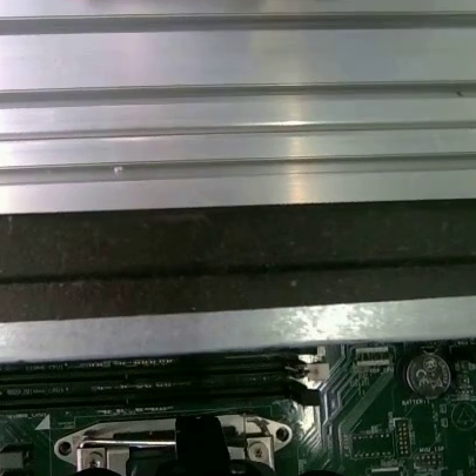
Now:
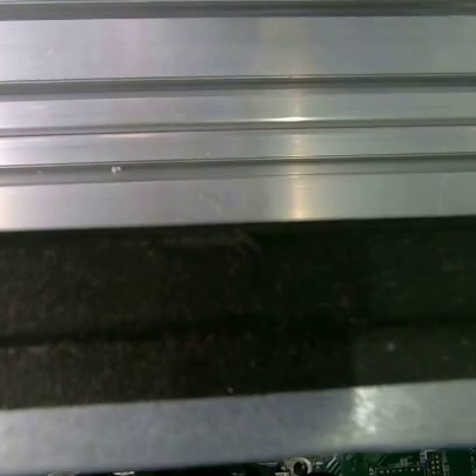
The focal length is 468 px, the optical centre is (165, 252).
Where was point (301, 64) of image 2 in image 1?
[286, 73]
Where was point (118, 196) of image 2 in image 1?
[120, 194]
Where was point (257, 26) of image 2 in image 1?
[247, 38]
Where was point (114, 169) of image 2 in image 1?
[116, 169]
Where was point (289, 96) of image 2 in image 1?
[276, 103]
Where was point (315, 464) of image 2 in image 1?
[295, 432]
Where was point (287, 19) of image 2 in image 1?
[274, 32]
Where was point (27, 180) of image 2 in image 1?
[38, 179]
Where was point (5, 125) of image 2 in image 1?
[18, 129]
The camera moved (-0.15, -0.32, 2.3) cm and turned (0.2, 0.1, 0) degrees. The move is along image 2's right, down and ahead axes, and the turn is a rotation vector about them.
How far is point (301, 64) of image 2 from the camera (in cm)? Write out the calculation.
In image 1: (286, 73)
Lens distortion: small
Without the rotation = (286, 73) rotated by (-0.2, -0.1, 0) degrees = (285, 75)
Parallax in x = 285 − 301 = -16 px
Pixels from centre = 285 − 165 = 120 px
Depth = (focal length × move right − pixels from centre × move ahead) ÷ parallax = (468 × (-0.15) − 120 × 2.3) ÷ (-16) = (-70.2 − 276) ÷ (-16) = -346.2 ÷ (-16) = 21.6 cm
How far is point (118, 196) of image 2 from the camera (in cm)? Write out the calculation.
In image 1: (120, 194)
Lens distortion: small
Without the rotation = (120, 194) rotated by (-0.2, -0.1, 0) degrees = (119, 196)
Parallax in x = 119 − 118 = 1 px, too small to triangulate
Estimated depth ≈ 21.7 cm
